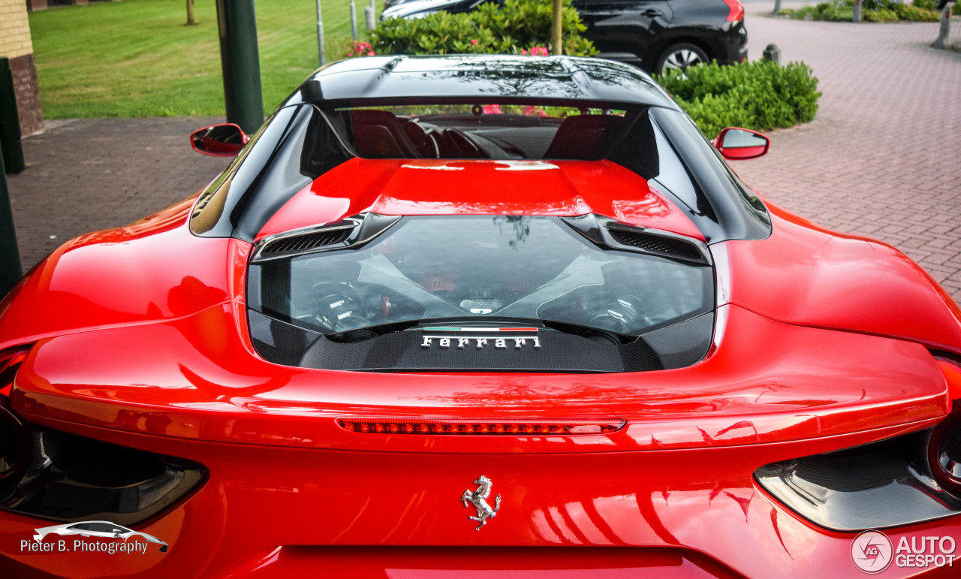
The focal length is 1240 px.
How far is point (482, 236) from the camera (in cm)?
264.4
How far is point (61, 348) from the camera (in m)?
2.144
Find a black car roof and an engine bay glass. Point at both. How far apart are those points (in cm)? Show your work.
Black car roof: at (480, 81), depth ≈ 326.3 cm
Engine bay glass: at (479, 281), depth ≈ 252.4 cm
Gap in the image plane ≈ 53.1 cm
Depth gap = 326.3 - 252.4 = 73.9 cm
Straight-line distance = √(gap in the image plane² + depth gap²) = √(53.1² + 73.9²) = 91.0 cm
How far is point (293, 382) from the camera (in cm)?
203.5
